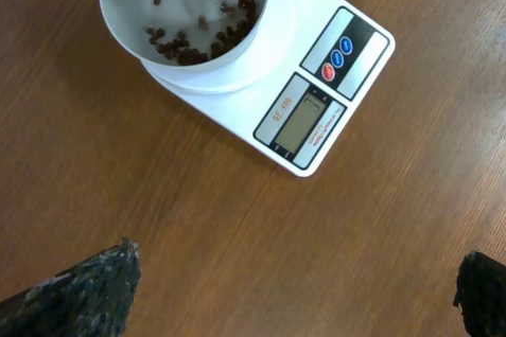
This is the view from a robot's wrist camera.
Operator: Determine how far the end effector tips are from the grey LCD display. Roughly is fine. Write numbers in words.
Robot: Eight inches.
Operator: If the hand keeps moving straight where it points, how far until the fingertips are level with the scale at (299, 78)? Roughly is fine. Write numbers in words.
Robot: Nine inches.
